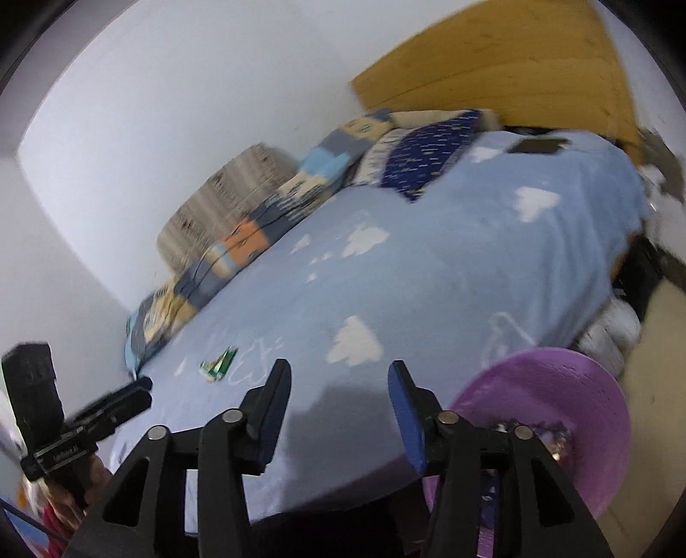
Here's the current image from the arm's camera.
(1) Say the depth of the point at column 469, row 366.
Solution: 276 mm
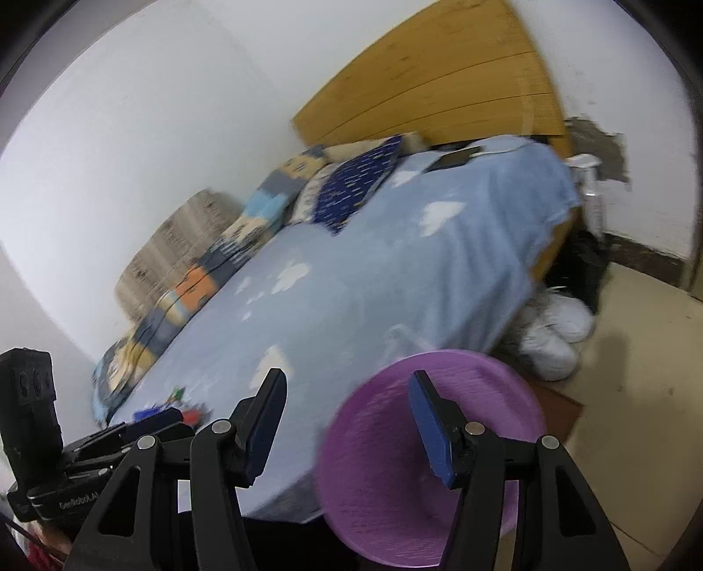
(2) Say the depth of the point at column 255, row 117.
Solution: 1194 mm
